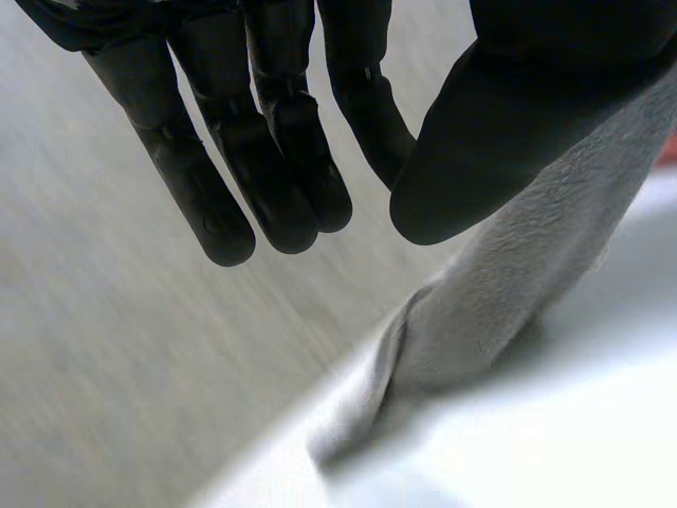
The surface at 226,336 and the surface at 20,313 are 10 inches apart.
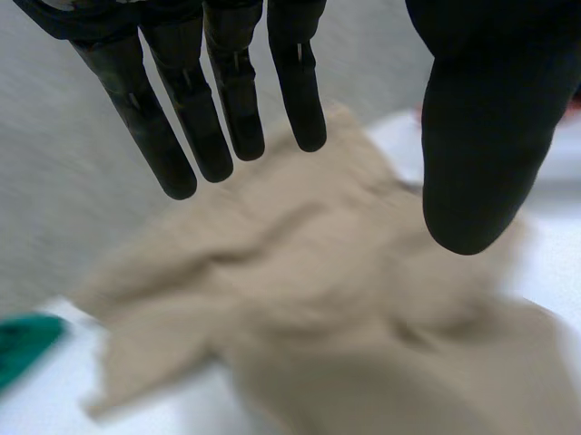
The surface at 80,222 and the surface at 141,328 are 13 inches apart.
